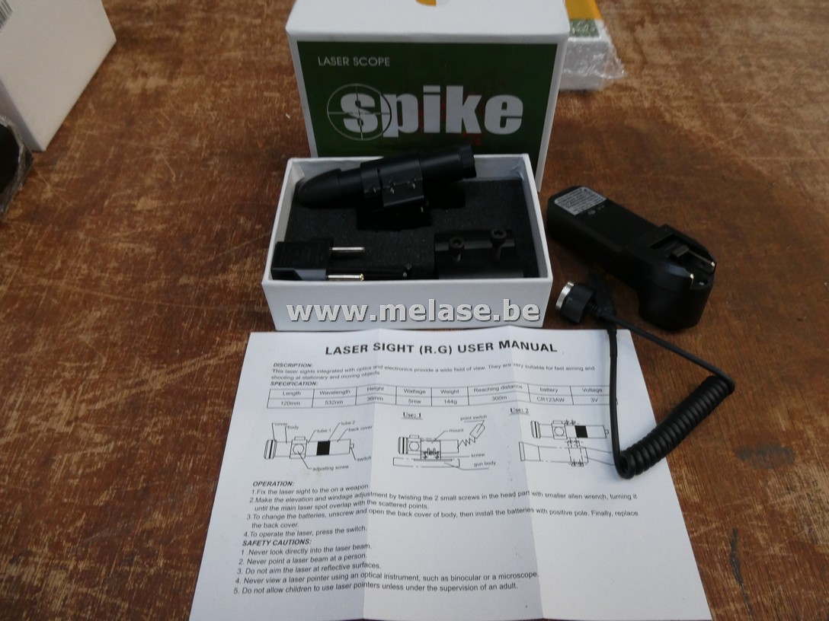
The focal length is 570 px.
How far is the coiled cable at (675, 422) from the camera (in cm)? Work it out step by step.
Edge pixels: (562, 288), (696, 427)
Actual size ≈ 10.2 cm
Apparent size = √((696 - 562)² + (427 - 288)²) = 193 px
Distance = focal length · actual size / apparent size = 570 · 10.2 / 193 = 30.1 cm
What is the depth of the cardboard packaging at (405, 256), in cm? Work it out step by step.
Edge pixels: (265, 261), (550, 257)
Actual size ≈ 17.0 cm
Apparent size = √((550 - 265)² + (261 - 257)²) = 285 px
Distance = focal length · actual size / apparent size = 570 · 17.0 / 285 = 34.0 cm
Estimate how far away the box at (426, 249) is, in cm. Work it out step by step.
Edge pixels: (265, 258), (549, 252)
Actual size ≈ 16.9 cm
Apparent size = √((549 - 265)² + (258 - 252)²) = 284 px
Distance = focal length · actual size / apparent size = 570 · 16.9 / 284 = 33.9 cm
